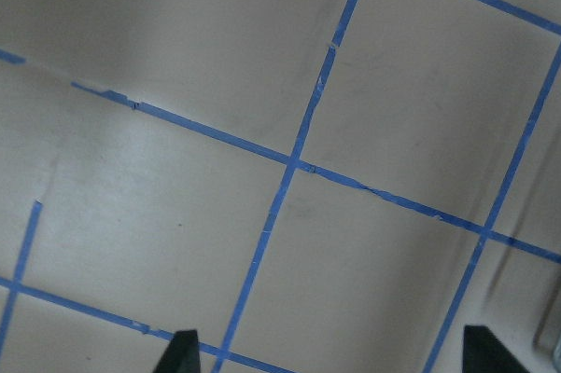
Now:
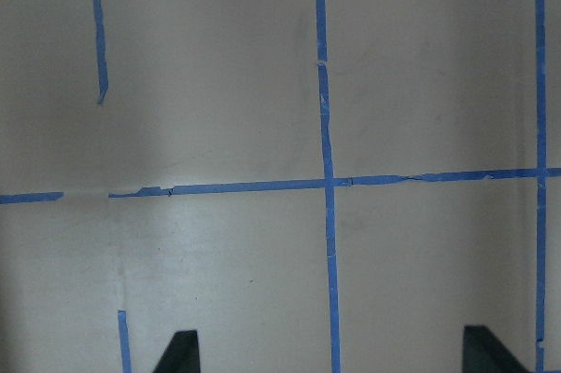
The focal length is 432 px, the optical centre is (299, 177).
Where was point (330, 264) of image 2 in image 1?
[262, 238]
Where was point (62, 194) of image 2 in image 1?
[24, 61]
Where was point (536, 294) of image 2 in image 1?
[435, 338]
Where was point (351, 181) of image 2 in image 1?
[314, 169]
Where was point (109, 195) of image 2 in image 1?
[72, 82]
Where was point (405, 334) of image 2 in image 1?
[304, 330]
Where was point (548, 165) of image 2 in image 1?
[494, 228]
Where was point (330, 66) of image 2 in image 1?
[340, 53]
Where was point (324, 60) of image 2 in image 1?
[337, 44]
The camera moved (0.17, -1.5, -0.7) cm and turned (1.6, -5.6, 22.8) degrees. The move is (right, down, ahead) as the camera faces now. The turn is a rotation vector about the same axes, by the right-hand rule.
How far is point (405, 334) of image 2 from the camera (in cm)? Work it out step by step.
Same point in image 1: (304, 330)
Lens distortion: small
Without the rotation = (304, 330) rotated by (-1.6, 5.6, -22.8) degrees = (408, 323)
Disparity in y = 323 − 334 = -11 px
Pixels from centre = 323 − 177 = 146 px
Depth = (focal length × move down − pixels from centre × move ahead) ÷ disparity = (432 × (-1.5) − 146 × (-0.7)) ÷ (-11) = (-648 − (-102.2)) ÷ (-11) = -545.8 ÷ (-11) = 49.6 cm
